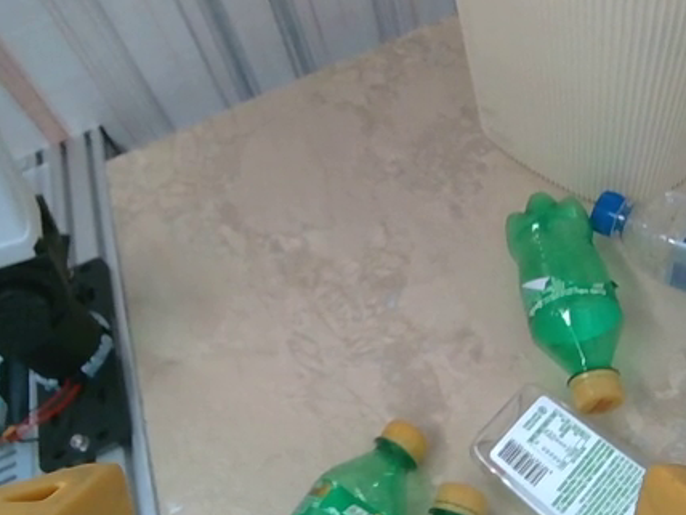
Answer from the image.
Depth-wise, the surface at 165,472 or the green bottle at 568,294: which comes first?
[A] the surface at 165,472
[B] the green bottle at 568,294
B
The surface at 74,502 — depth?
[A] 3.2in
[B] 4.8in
A
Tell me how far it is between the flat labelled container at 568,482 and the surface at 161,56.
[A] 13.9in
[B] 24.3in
B
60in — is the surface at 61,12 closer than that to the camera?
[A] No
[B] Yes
B
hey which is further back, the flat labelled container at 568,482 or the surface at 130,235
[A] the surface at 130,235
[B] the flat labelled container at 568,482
A
